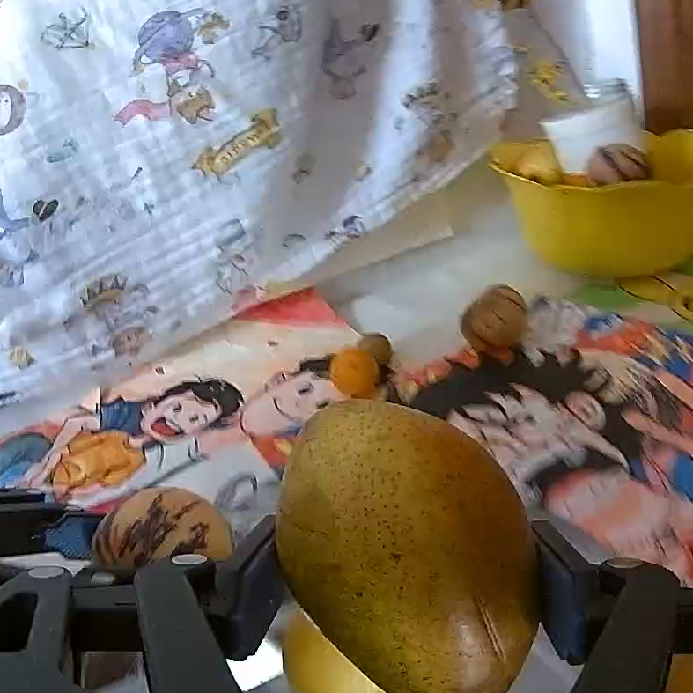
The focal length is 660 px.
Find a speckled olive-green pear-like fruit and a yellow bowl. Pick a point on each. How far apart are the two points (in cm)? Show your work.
Speckled olive-green pear-like fruit: at (408, 549), depth ≈ 10.6 cm
Yellow bowl: at (628, 227), depth ≈ 48.3 cm
Gap across the image ≈ 22.3 cm
Depth gap = 48.3 − 10.6 = 37.7 cm
Straight-line distance = √(gap across the image² + depth gap²) = √(22.3² + 37.7²) = 43.8 cm
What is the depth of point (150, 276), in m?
0.444
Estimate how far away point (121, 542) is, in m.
0.195
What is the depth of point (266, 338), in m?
0.532
